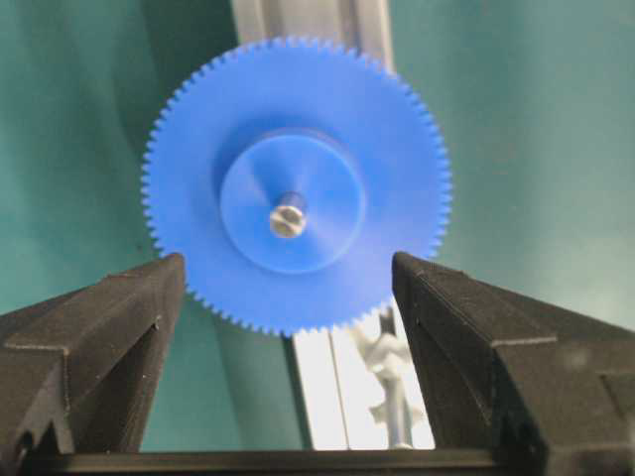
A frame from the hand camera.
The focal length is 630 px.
Input: Distance between the surface at (444, 70) and the surface at (502, 117) please
Answer in mm. Tell me briefly.
Output: About 35 mm, straight-line.
Input: Out of the surface at (586, 216) and the surface at (151, 352), which is closer in? Tell me briefly.
Output: the surface at (151, 352)
Input: Estimate the distance that separates the surface at (144, 135) and the surface at (151, 352). Answer in mm. Tell me briefly.
Output: I'd say 184 mm.
Input: Judge whether the surface at (22, 115) lies more than 200 mm away from the camera.
Output: yes
Input: Need the closer of the surface at (502, 117) and the surface at (241, 210) to the camera. Tell me briefly.
Output: It looks like the surface at (241, 210) is nearer.
Input: Can you tell how far the surface at (444, 70) is from the camera (mm)? Tell me briefly.
Output: Close to 286 mm.
Input: quick q: the surface at (144, 135) under 140 mm from the cam?
Output: no
